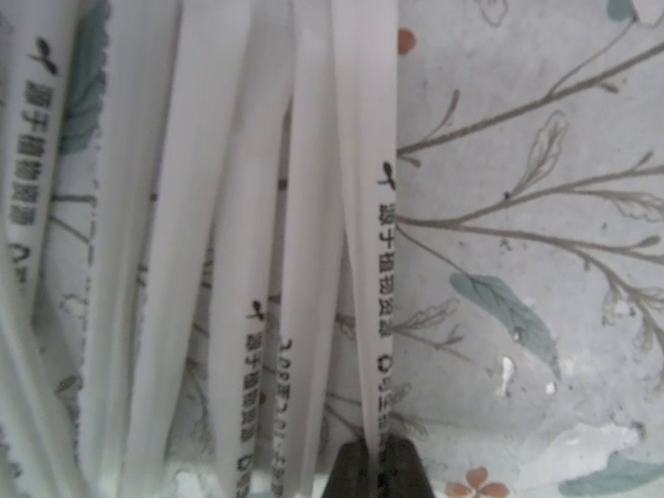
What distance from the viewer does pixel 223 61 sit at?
0.237ft

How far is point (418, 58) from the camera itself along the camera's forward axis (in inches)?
2.75

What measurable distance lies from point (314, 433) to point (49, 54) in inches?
3.44

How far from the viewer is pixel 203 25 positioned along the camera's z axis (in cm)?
7.1

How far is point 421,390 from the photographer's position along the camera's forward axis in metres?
0.088

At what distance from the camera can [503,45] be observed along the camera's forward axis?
66 mm

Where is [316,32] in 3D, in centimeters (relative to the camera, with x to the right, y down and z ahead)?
(-0.2, -3.6, 7.0)

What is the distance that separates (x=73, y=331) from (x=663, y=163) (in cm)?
12.8

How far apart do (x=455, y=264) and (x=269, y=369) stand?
46 mm

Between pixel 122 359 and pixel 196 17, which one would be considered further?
pixel 122 359

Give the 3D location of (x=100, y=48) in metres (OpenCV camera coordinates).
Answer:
(-0.041, -0.034, 0.077)

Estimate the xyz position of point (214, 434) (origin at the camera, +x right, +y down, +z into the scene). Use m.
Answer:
(-0.026, 0.040, 0.095)

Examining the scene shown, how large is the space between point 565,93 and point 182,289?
3.30 inches

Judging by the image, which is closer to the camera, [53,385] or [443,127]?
[443,127]

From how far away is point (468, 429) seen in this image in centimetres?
8.9

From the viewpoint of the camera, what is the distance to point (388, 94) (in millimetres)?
70

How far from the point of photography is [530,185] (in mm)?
72

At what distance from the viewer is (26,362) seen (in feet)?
0.293

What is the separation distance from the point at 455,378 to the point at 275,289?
0.146 ft

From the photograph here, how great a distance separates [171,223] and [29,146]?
28mm
